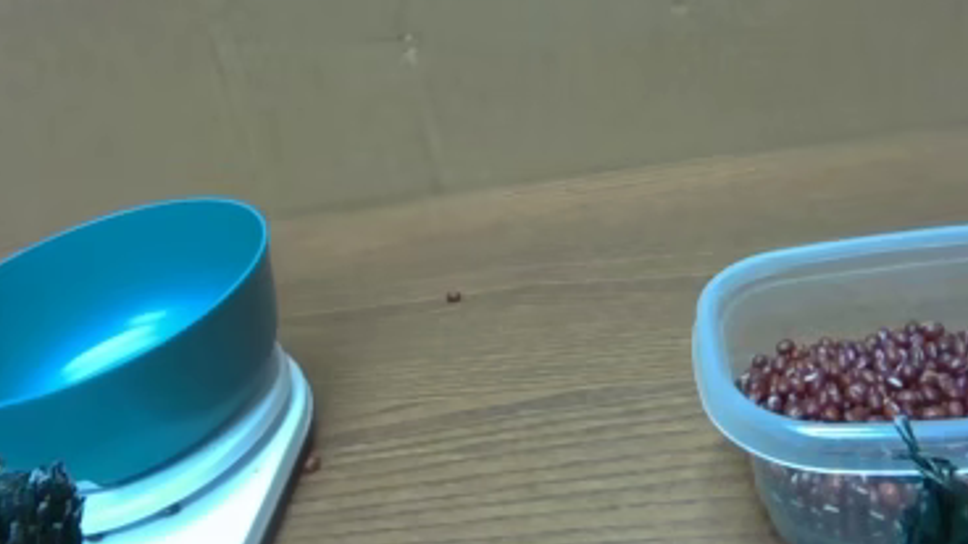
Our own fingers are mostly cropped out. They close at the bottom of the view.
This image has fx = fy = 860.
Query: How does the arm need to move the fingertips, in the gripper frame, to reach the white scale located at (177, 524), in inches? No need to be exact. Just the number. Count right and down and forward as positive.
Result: (-5, 8, 7)
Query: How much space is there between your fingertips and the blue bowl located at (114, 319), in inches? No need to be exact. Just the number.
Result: 16
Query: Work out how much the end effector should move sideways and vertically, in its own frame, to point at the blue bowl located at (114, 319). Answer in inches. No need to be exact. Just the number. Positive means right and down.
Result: (-8, 7)
